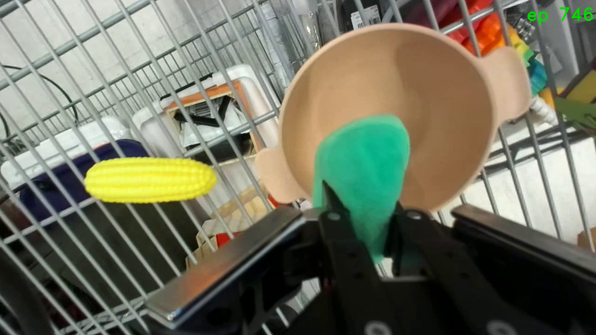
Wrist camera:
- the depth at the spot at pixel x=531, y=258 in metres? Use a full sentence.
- The depth of the spot at pixel x=531, y=258 is 0.105 m.
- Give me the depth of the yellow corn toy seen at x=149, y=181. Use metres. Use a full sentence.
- In camera coordinates, the yellow corn toy seen at x=149, y=181 has a depth of 0.237 m.
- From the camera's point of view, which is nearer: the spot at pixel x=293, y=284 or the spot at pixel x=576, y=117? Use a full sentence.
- Of the spot at pixel x=293, y=284 and the spot at pixel x=576, y=117, the lower depth value goes to the spot at pixel x=293, y=284.
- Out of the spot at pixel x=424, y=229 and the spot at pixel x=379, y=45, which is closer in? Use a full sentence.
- For the spot at pixel x=424, y=229 versus the spot at pixel x=379, y=45, closer to the camera is the spot at pixel x=424, y=229.
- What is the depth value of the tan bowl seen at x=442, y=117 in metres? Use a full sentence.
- From the lens, the tan bowl seen at x=442, y=117 is about 0.219 m away.
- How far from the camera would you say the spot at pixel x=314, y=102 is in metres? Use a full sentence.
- In camera coordinates, the spot at pixel x=314, y=102 has a depth of 0.224 m.
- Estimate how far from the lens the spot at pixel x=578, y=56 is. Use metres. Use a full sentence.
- In camera coordinates, the spot at pixel x=578, y=56 has a depth of 0.651 m.
